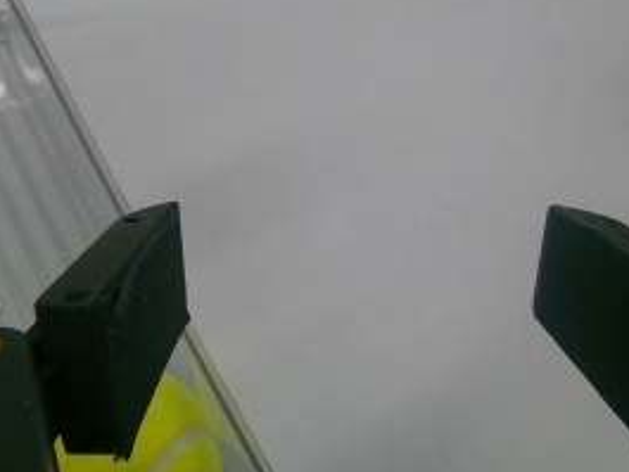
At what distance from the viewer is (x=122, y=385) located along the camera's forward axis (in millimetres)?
69

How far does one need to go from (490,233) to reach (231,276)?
0.423 ft

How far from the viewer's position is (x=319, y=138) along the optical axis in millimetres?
249

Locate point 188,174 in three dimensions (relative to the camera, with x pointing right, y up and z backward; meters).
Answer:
(-0.055, 0.027, -0.226)

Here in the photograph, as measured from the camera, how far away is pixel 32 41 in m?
0.227

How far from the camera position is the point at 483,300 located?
0.789ft

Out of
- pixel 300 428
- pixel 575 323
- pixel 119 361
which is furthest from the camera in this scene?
pixel 300 428

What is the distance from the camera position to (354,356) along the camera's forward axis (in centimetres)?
21.5

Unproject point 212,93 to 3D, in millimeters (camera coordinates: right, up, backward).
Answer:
(-48, 68, -243)

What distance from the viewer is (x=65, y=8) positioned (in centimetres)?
23.9

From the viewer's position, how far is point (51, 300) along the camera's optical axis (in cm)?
6.5

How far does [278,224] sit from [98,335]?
164 millimetres

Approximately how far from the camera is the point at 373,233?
23.8 centimetres

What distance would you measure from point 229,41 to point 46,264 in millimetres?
138

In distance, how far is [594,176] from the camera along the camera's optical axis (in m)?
0.287

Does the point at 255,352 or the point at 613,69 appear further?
the point at 613,69

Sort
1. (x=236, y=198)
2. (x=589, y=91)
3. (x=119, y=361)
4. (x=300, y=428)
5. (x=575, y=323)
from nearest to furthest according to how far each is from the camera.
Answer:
(x=119, y=361)
(x=575, y=323)
(x=300, y=428)
(x=236, y=198)
(x=589, y=91)

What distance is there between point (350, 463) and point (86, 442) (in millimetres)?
152

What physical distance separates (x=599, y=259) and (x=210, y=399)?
151mm

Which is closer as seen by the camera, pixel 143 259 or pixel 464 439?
pixel 143 259

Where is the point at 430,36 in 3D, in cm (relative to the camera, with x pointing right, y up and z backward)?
(6.6, 11.4, -29.2)

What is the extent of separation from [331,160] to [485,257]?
0.288 feet

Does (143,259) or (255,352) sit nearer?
(143,259)
